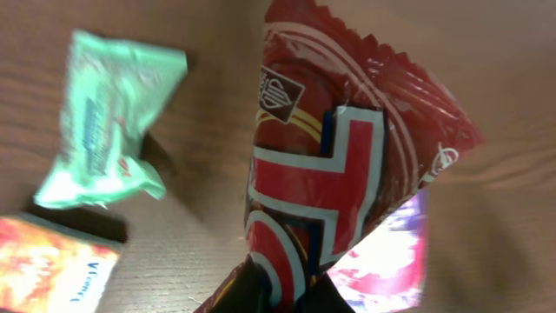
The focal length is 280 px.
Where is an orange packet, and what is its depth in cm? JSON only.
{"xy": [52, 269], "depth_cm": 17.8}
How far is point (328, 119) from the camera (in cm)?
6.2
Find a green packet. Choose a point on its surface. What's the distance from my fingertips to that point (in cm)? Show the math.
Where the fingertips would meet: pixel (277, 256), depth ≈ 9.5 cm
Green packet: pixel (109, 123), depth ≈ 18.1 cm
Forward = object depth - fingertip depth = 18.1 - 9.5 = 8.6 cm
Right of the fingertips ≈ -11.0 cm
Down from the fingertips ≈ -5.6 cm
Straight-line distance = √(forward² + right² + down²) = √(8.6² + (-11.0)² + (-5.6)²) = 15.0 cm
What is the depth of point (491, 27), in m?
0.369
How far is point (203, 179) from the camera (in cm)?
24.1
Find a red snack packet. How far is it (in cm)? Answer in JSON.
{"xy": [347, 165], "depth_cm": 6.2}
